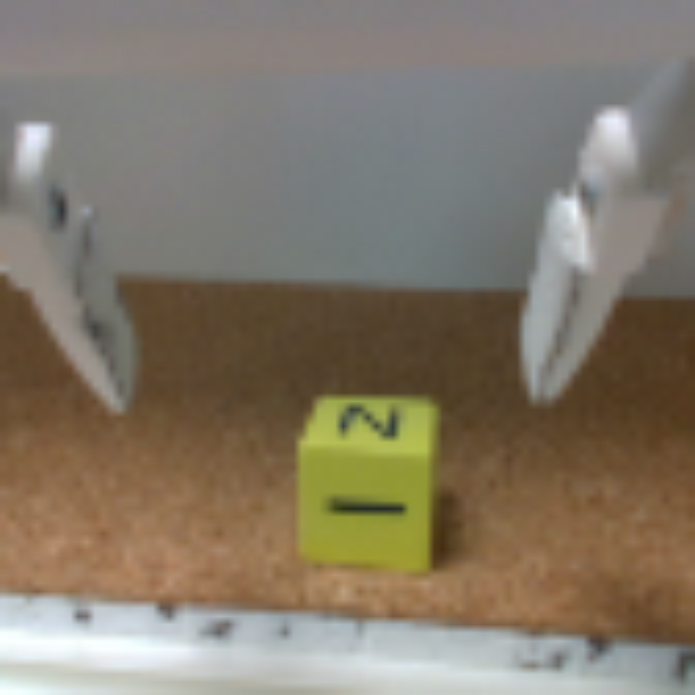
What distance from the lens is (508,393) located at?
34.6cm

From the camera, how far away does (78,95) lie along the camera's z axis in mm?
494

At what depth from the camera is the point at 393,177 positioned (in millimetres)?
490

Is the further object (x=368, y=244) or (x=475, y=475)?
(x=368, y=244)

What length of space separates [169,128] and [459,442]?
286mm

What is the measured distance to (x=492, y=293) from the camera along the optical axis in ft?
1.587

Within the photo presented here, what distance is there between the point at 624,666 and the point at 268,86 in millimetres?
370

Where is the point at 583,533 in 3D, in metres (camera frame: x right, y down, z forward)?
(0.064, 0.052, 0.246)

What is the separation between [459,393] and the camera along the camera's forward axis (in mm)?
345

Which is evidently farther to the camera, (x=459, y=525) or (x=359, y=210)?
(x=359, y=210)

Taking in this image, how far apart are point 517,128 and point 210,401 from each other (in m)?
0.246

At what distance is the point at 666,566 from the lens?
23.1 cm

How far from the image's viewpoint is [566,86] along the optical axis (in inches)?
18.45

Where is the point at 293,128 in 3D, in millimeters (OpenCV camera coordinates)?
(-35, -123, 487)

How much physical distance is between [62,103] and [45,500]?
307 mm

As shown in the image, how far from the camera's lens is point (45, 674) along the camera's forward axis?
212mm

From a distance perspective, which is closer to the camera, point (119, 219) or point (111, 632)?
point (111, 632)

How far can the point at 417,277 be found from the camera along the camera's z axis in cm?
50.8

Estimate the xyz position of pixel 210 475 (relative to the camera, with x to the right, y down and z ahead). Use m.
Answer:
(-0.046, 0.041, 0.277)

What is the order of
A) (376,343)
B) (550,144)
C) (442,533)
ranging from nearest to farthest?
(442,533) → (376,343) → (550,144)

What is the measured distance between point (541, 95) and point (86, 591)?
1.184 ft

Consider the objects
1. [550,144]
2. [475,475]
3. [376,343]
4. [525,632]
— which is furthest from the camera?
[550,144]

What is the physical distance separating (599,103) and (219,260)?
231 millimetres
